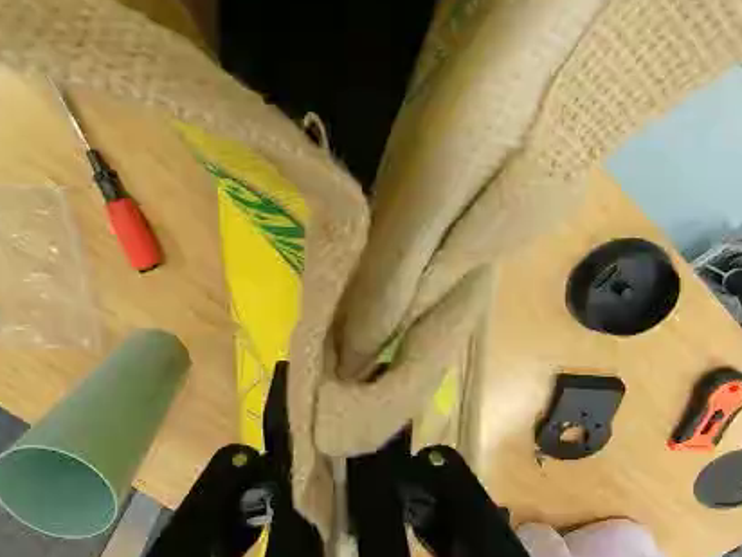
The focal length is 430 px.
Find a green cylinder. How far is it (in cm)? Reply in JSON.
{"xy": [114, 419], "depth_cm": 32.6}
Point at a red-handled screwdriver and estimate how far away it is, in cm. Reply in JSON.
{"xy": [132, 224], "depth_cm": 38.0}
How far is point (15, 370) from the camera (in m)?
0.471
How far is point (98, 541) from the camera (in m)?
0.496
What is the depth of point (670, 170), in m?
1.016
